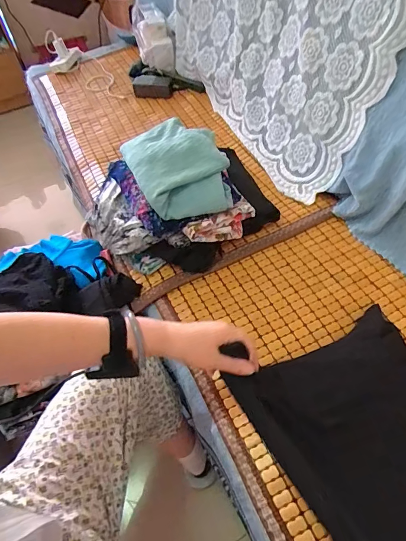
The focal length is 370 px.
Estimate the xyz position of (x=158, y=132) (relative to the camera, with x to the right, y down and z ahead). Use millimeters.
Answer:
(-96, -298, 803)

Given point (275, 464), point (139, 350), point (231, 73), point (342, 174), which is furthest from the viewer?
point (231, 73)

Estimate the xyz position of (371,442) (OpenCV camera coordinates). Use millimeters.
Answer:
(247, 252, 545)

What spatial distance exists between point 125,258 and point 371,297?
0.524 meters

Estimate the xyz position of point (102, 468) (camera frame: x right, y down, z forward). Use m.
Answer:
(-0.144, 0.284, 0.533)

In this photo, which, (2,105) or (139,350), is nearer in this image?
(139,350)

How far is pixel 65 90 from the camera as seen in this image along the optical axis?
50.11 inches

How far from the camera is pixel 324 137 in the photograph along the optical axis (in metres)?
0.866

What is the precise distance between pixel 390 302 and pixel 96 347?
57.6 cm

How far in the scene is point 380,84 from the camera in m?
0.742

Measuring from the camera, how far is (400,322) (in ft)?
2.312

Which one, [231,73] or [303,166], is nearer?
[303,166]

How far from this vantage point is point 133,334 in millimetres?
456

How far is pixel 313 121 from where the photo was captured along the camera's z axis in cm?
86.8

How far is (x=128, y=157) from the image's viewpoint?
0.778m

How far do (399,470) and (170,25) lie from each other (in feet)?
4.420

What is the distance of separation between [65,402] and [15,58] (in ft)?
5.836

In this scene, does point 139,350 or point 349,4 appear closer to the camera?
point 139,350

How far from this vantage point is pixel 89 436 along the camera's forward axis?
0.538m

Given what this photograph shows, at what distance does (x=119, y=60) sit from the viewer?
136.4 centimetres

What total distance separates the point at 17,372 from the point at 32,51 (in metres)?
1.971

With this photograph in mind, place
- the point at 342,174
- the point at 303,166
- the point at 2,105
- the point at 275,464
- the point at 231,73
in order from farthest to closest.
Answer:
the point at 2,105
the point at 231,73
the point at 303,166
the point at 342,174
the point at 275,464

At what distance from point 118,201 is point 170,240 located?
0.150 meters
